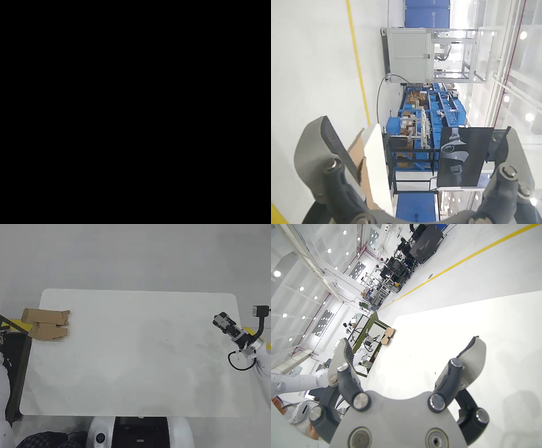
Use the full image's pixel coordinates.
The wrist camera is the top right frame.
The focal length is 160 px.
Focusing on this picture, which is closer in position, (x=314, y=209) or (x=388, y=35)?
(x=314, y=209)

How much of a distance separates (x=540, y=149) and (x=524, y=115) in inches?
72.34

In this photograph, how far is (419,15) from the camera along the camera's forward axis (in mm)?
5197

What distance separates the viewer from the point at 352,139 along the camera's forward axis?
1.658 meters

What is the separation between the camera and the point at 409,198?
12.159 feet

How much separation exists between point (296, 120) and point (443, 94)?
549.8 centimetres

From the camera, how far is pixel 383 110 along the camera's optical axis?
9.897 ft

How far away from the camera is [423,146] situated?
2.944 metres

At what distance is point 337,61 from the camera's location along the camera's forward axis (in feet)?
4.617

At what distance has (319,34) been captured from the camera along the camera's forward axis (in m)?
1.152

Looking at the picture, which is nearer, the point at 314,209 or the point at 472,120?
the point at 314,209

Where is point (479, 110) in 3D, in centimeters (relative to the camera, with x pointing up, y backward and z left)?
(7.4, -671.7, -323.4)

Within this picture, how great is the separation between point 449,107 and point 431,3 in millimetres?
3407

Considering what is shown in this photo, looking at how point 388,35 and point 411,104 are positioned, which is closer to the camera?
point 388,35

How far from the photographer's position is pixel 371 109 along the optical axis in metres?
2.311

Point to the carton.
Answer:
(358,154)

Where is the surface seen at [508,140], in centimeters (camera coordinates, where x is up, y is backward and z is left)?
(-1.8, -9.6, -6.7)

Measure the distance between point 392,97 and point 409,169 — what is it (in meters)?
1.689
